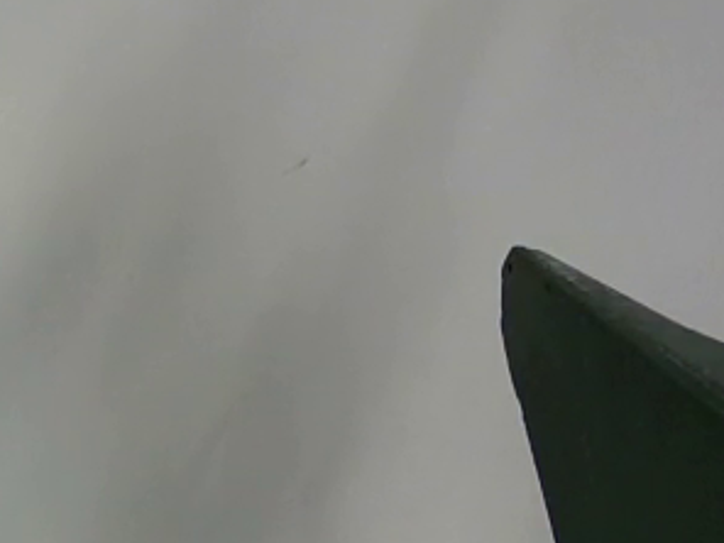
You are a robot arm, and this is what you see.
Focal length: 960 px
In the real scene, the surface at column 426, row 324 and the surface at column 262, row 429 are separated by 7 cm, point to point.
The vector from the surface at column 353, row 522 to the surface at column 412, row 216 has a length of 11 cm.
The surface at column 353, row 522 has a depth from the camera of 32 cm.
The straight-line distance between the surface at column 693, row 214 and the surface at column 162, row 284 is 20 cm.
